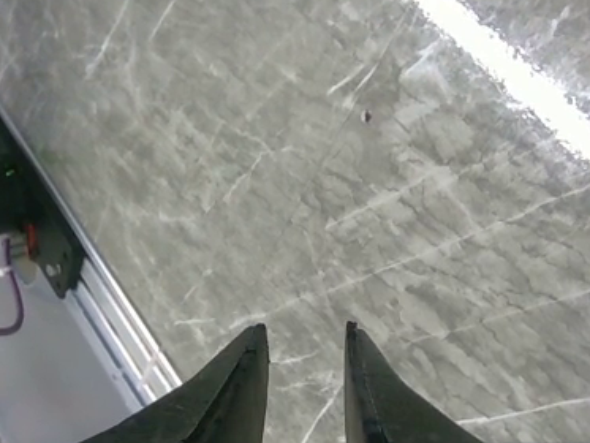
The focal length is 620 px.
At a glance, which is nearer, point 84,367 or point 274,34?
point 274,34

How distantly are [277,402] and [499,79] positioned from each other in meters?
0.229

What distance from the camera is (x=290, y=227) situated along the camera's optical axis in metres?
0.322

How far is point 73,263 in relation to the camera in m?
0.510

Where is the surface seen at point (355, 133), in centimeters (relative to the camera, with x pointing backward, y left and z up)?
(-27.6, -2.7, 3.8)

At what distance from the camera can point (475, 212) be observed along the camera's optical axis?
9.47 inches

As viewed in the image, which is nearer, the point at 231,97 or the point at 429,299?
the point at 429,299

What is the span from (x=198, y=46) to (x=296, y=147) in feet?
0.285

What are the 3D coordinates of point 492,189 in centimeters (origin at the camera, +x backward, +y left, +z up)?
(-23.3, -7.5, 1.2)

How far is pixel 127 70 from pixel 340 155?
0.182 meters

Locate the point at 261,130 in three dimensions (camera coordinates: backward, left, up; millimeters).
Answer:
(-321, 16, 46)

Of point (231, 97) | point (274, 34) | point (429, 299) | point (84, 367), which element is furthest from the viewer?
point (84, 367)

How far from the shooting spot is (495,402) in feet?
0.827

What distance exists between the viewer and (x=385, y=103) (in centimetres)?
26.1

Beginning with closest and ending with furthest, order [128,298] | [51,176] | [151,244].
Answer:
[151,244] → [128,298] → [51,176]

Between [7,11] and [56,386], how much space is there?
0.352 metres

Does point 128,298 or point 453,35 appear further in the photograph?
point 128,298

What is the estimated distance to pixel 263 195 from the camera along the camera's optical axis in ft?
1.087

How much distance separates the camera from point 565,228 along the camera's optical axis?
0.708 ft

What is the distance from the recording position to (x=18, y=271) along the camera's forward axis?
0.612 m

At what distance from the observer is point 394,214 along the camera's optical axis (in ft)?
0.885

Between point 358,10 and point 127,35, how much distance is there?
18.4 cm

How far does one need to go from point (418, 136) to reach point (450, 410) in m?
0.122
